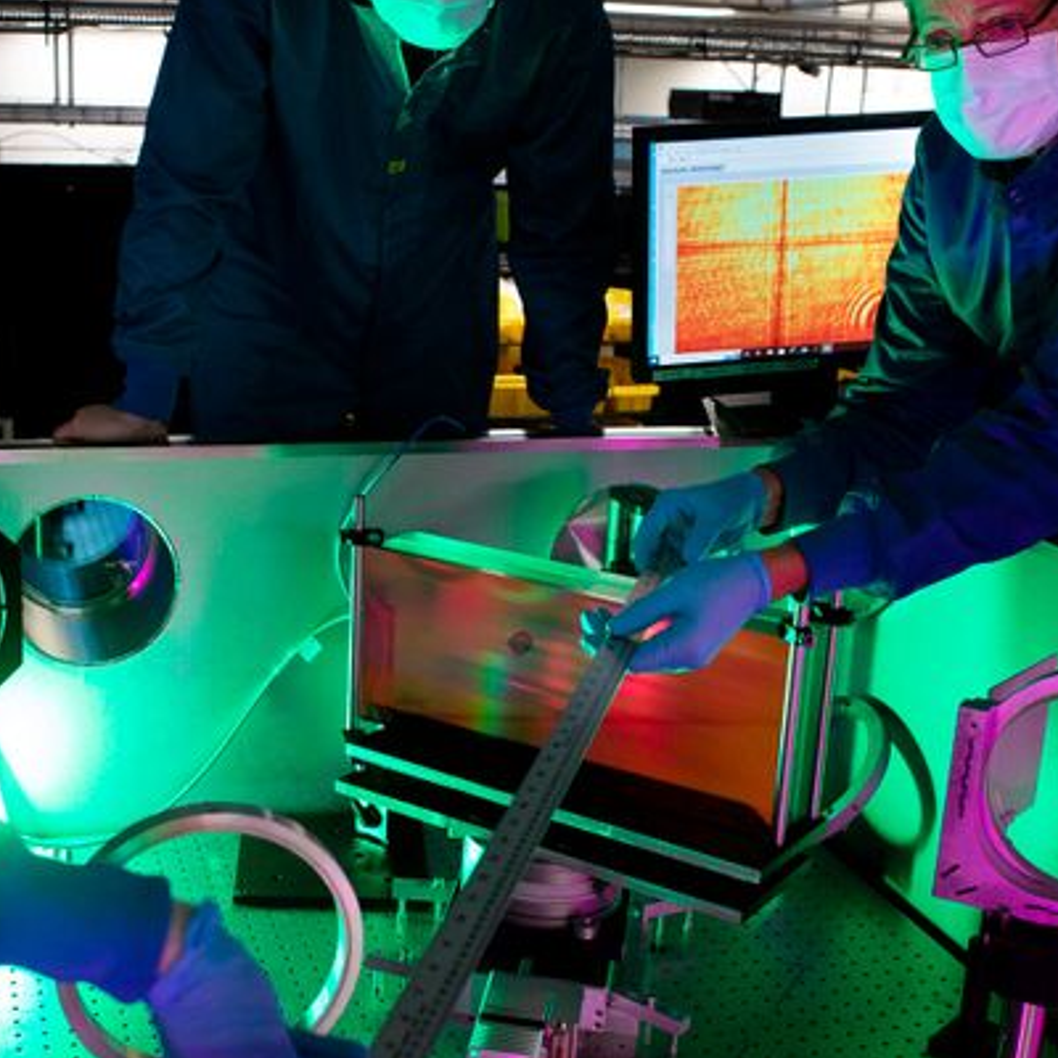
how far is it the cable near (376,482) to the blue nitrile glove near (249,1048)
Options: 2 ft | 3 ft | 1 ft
3 ft
